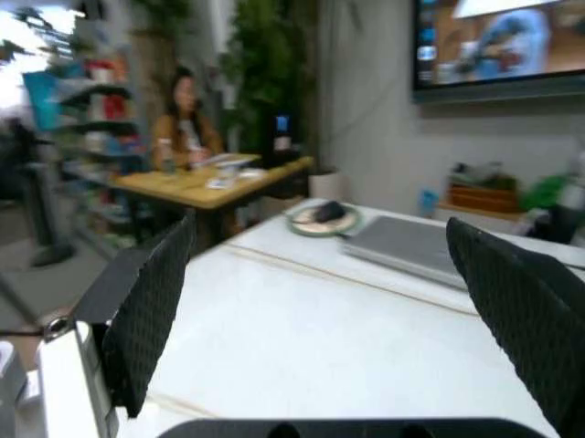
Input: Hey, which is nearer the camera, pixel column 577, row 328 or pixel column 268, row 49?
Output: Going with pixel column 577, row 328.
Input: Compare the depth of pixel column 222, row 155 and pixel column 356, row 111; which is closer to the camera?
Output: Pixel column 222, row 155 sits closer.
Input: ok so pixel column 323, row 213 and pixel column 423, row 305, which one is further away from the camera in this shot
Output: That's pixel column 323, row 213.
